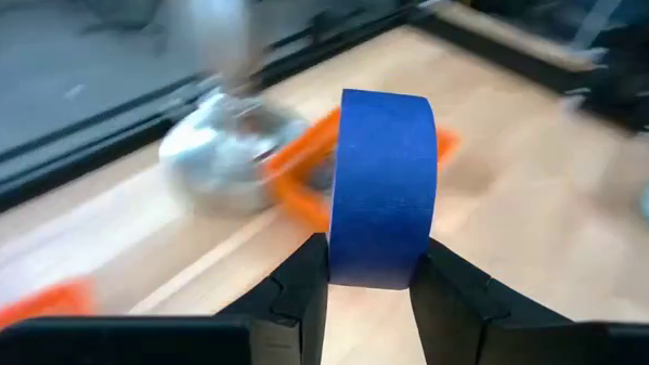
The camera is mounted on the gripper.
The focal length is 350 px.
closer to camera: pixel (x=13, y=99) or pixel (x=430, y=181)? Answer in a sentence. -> Of pixel (x=13, y=99) and pixel (x=430, y=181), the camera is closer to pixel (x=430, y=181).
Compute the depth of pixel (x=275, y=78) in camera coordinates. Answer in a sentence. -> The photo places pixel (x=275, y=78) at a depth of 462 mm.
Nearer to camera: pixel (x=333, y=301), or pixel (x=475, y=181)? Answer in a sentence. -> Checking pixel (x=333, y=301) against pixel (x=475, y=181), the one with less depth is pixel (x=333, y=301).
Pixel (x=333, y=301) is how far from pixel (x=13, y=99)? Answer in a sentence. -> The 3D distance between pixel (x=13, y=99) and pixel (x=333, y=301) comes to 2060 mm.
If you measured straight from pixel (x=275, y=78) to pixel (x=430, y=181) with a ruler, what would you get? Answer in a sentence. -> The segment joining pixel (x=275, y=78) and pixel (x=430, y=181) has a length of 407 mm.
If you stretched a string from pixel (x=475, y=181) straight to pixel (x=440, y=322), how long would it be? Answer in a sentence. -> Measured in 3D, the distance from pixel (x=475, y=181) to pixel (x=440, y=322) is 335 mm.
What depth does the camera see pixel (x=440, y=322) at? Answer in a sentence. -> The depth of pixel (x=440, y=322) is 76 mm.
